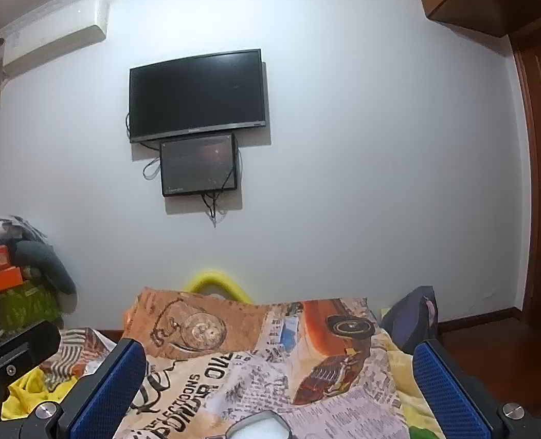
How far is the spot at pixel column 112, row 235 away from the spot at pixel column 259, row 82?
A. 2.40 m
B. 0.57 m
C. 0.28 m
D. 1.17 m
D. 1.17 m
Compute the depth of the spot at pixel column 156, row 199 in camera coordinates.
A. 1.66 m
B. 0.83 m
A. 1.66 m
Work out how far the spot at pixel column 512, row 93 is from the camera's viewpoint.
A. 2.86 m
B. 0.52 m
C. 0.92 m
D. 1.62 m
D. 1.62 m
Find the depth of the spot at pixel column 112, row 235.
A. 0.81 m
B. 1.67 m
B. 1.67 m
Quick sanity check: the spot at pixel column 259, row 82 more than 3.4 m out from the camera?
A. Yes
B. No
B. No
